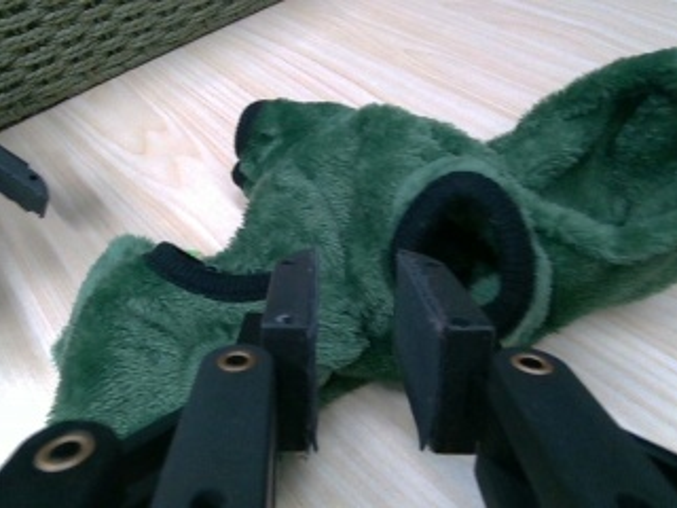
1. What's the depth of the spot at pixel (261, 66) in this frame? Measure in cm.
It's roughly 31.8 cm from the lens.
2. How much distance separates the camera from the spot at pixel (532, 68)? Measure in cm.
29.7 cm or so.
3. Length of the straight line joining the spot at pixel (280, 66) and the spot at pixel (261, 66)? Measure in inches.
roughly 0.5 in
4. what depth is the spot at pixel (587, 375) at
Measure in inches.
Estimated at 7.0 in.
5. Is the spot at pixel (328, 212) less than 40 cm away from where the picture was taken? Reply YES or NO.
YES
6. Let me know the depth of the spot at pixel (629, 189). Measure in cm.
Maybe 17.0 cm.
